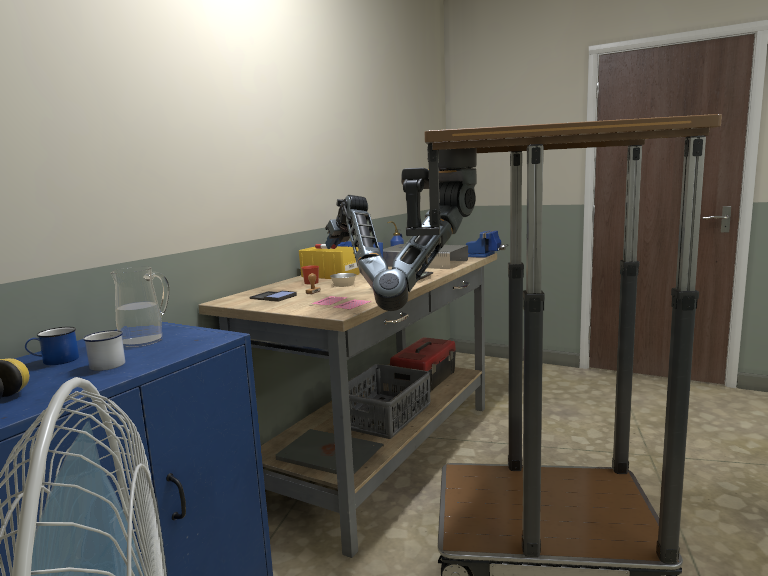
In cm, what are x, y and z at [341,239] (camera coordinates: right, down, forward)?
(-14.8, -16.9, 190.5)

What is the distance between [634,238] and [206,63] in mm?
1682

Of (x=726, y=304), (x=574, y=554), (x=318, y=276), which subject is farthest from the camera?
(x=726, y=304)

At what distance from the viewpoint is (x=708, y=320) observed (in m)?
3.296

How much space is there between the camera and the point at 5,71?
143.5 centimetres

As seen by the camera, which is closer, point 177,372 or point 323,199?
point 177,372

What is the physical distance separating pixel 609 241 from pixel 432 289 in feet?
5.747

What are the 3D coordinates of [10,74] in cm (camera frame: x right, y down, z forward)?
(-98.5, -56.3, 144.5)

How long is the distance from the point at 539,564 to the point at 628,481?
60.9 centimetres

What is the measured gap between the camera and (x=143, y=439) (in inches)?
51.77

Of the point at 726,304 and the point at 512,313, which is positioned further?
the point at 726,304

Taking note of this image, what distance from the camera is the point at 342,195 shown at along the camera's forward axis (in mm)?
2812

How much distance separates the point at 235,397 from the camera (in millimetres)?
1574

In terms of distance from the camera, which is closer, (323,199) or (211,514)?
(211,514)

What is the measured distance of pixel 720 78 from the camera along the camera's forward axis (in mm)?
3034

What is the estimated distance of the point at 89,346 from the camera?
1.328 meters

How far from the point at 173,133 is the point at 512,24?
2.524 m

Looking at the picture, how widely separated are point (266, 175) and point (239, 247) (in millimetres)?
342

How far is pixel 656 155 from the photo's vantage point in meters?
3.261

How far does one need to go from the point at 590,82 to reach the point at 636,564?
272.7 cm

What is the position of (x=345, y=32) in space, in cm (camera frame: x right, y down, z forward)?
(-19.3, -128.0, 274.6)

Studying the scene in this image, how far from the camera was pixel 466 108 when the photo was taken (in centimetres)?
377.3

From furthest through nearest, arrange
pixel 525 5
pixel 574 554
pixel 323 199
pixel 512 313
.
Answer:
1. pixel 525 5
2. pixel 323 199
3. pixel 512 313
4. pixel 574 554
